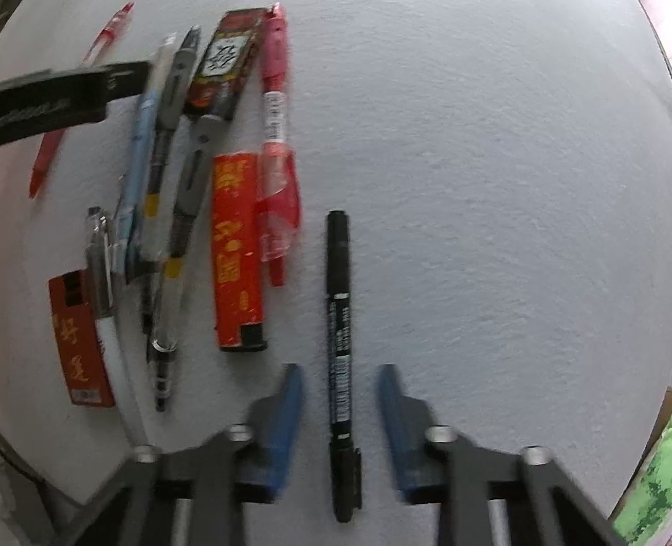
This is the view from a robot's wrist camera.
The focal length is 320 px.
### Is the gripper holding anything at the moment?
No, its fingers are open on either side of a black pen without gripping it.

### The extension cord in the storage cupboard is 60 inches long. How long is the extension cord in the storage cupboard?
The extension cord is 60 inches long.

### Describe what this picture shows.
A two-fingered gripper is over a pale surface with several pens and a few small red and dark boxes or lighter-like items on it.

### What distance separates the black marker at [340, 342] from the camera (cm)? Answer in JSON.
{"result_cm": 12.0}

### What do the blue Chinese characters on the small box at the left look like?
They're gold, not blue.

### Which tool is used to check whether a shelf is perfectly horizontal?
A spirit level.

